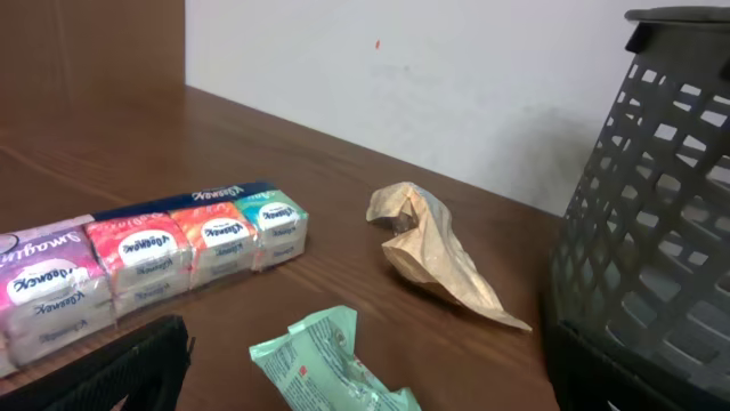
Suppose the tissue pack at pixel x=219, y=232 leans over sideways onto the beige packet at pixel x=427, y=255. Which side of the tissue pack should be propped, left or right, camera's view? right
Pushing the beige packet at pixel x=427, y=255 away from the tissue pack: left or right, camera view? right
